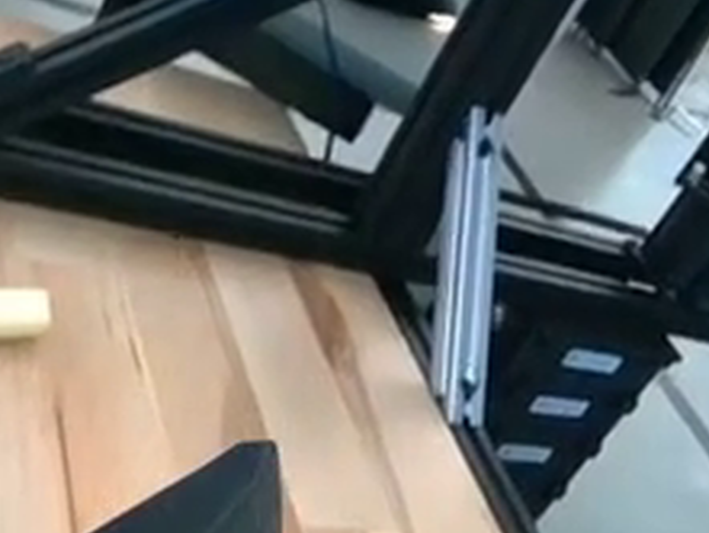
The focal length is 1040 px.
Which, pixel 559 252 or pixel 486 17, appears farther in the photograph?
pixel 559 252

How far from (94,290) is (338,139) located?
8.94 inches

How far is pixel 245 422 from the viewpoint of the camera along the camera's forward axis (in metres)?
0.413

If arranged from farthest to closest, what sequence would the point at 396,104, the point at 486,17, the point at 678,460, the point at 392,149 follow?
the point at 678,460
the point at 396,104
the point at 392,149
the point at 486,17

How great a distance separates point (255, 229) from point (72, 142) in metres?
0.094

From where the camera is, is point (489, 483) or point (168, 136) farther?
point (168, 136)

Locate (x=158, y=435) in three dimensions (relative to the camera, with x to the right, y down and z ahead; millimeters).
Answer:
(-71, 62, 385)

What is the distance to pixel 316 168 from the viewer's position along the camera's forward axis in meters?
0.576

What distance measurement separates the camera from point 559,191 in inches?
121.66

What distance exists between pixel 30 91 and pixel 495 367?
0.312 m

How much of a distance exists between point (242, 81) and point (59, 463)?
35.9 centimetres

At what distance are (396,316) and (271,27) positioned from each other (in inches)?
7.61

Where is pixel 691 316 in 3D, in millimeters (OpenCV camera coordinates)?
(220, 33, 662)

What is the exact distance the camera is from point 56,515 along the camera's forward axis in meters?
0.336

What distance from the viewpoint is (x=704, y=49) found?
394.5cm

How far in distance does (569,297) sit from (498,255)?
0.050m

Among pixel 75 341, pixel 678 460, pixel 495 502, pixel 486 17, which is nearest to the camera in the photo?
pixel 75 341

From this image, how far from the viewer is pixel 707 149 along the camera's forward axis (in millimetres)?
636

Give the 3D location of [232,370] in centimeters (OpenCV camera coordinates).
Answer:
(-5.0, 4.3, 43.5)

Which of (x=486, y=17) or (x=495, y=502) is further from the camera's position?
(x=486, y=17)

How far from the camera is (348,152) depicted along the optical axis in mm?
620

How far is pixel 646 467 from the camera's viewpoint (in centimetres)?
218.0

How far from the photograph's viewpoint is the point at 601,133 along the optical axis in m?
3.720
